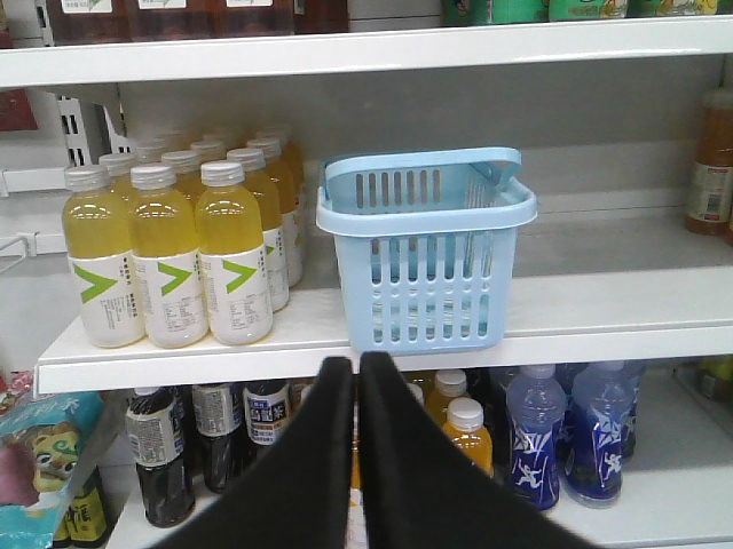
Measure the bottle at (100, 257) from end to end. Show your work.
Real span ≈ 18.5 cm
Endpoints: (87, 166), (113, 347)
Apparent span = √((113 - 87)² + (347 - 166)²) = 183 px
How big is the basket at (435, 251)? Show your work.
Real span ≈ 15.6 cm
Endpoints: (338, 258), (514, 246)
Apparent span = √((514 - 338)² + (258 - 246)²) = 176 px
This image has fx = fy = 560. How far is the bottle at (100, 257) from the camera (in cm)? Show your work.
Distance = focal length × real span / apparent span = 560 × 18.5 / 183 = 56.6 cm
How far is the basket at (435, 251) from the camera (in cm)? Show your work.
Distance = focal length × real span / apparent span = 560 × 15.6 / 176 = 49.6 cm
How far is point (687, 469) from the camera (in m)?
0.794
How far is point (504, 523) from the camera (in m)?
0.062
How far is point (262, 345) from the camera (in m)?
0.581
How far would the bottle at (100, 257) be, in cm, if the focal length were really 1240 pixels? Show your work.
Distance = focal length × real span / apparent span = 1240 × 18.5 / 183 = 125.4 cm
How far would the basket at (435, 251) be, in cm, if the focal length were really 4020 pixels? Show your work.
Distance = focal length × real span / apparent span = 4020 × 15.6 / 176 = 356.3 cm
